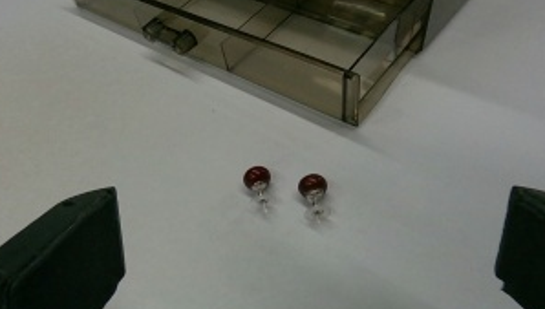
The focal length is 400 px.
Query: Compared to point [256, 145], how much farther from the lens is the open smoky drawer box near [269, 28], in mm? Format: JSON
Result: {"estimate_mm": 55}
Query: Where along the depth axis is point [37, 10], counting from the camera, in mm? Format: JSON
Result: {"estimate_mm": 295}
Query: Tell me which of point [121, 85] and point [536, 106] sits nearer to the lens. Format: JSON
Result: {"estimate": "point [536, 106]"}
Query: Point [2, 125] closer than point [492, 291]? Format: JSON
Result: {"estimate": false}
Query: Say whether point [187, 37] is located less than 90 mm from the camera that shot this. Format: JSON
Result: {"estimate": false}
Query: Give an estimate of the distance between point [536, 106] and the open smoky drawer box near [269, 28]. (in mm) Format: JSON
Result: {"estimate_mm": 144}
